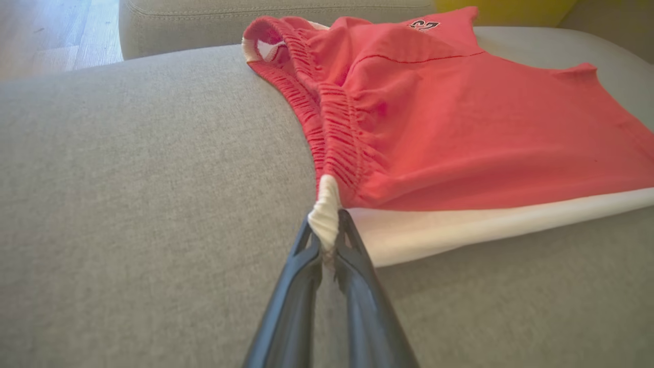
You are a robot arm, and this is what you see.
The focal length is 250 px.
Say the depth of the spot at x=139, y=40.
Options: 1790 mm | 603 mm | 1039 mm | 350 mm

350 mm

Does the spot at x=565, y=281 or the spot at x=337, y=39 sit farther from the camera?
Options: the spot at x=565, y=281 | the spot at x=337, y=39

the spot at x=337, y=39

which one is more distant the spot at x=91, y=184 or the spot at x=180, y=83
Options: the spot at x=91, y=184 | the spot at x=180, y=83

the spot at x=180, y=83

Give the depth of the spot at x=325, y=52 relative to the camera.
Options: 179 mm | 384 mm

179 mm

